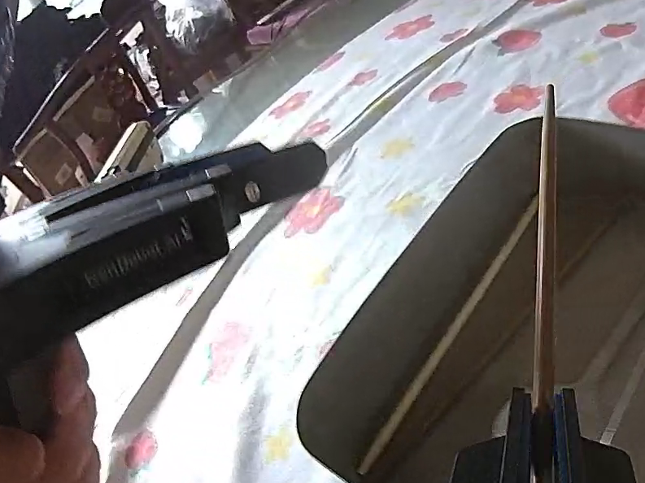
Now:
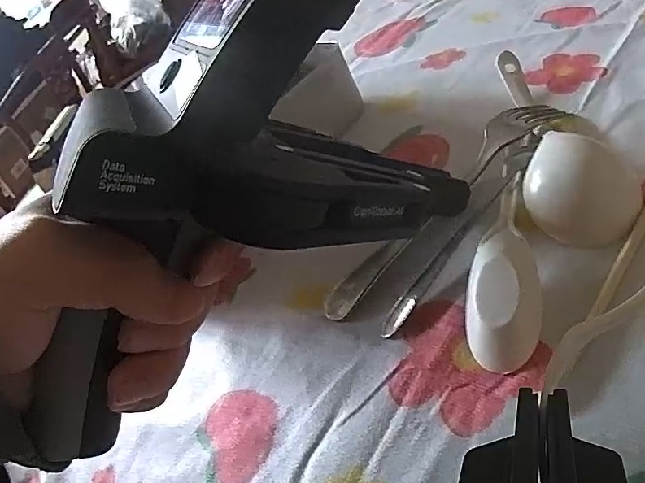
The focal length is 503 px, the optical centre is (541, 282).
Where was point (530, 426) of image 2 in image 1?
on the gripper
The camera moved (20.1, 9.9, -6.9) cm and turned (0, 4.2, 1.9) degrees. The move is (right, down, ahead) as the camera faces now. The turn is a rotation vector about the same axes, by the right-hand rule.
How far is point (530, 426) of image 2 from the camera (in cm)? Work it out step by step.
Match in image 1: it moves with the camera, so can't triangulate
Depth by eye: about 10.4 cm
